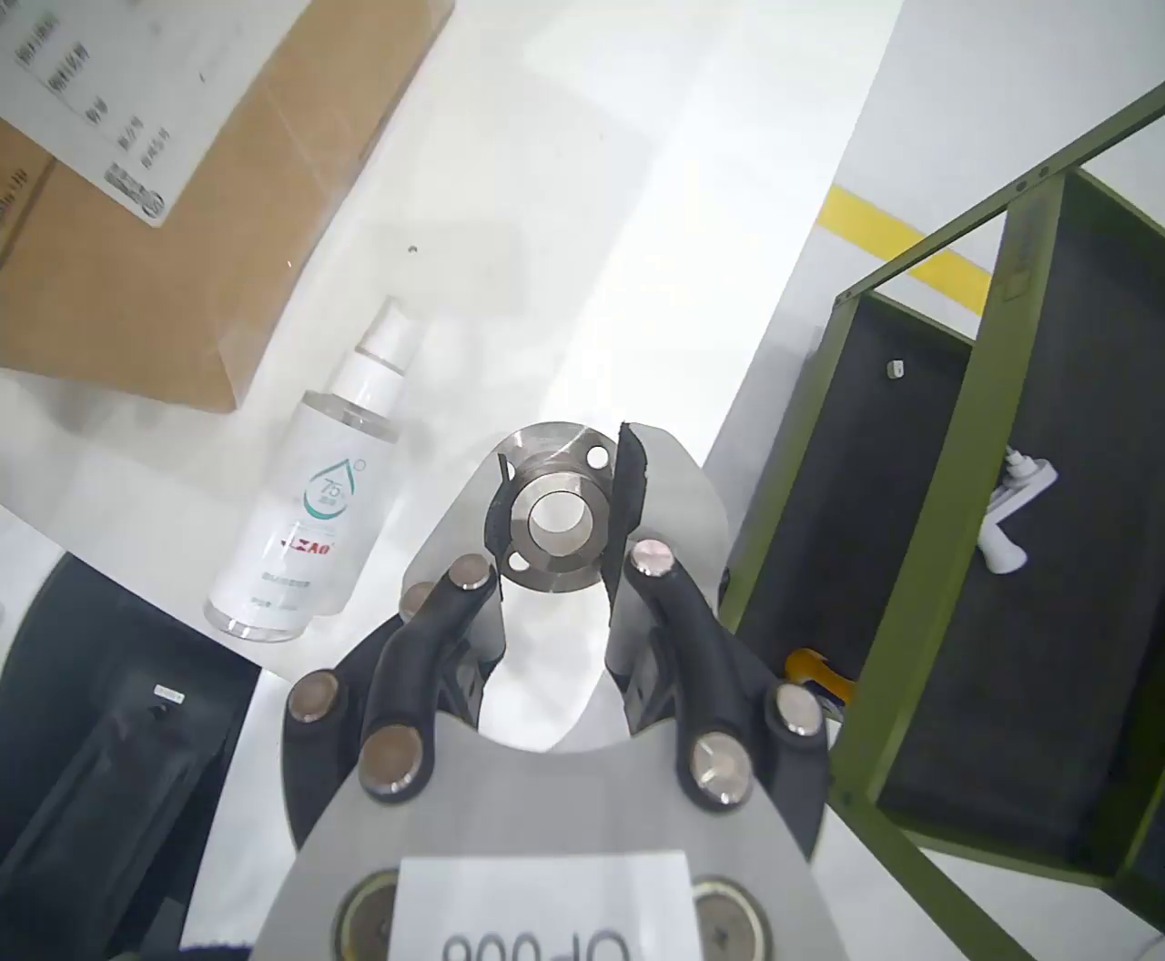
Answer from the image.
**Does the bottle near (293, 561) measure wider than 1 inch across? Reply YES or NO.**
YES

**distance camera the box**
about 5.8 inches

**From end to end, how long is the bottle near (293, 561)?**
about 5.8 inches

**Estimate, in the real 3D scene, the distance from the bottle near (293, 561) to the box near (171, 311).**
about 3.9 inches

